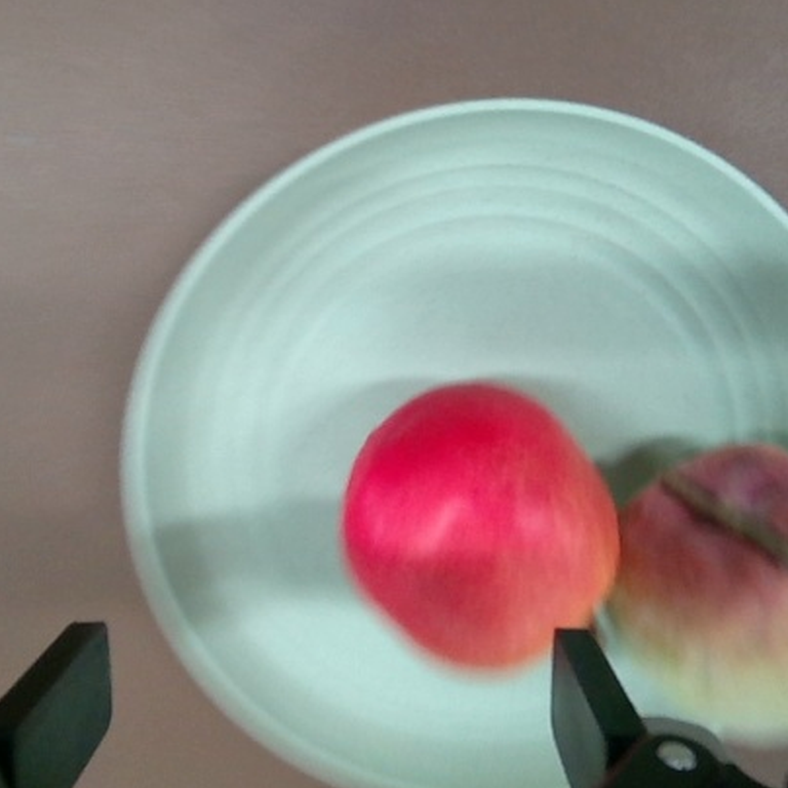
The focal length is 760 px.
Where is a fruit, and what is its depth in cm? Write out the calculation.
Location: (480, 513)
Opposite edges: (383, 608), (576, 445)
Apparent size = √((576 - 383)² + (608 - 445)²) = 253 px
Real size ≈ 7.1 cm
Distance = focal length × real size / apparent size = 760 × 7.1 / 253 = 21.3 cm
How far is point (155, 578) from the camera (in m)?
0.238
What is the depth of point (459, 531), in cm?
19.5
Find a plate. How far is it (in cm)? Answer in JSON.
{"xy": [562, 250], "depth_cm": 23.9}
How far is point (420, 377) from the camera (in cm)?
24.9
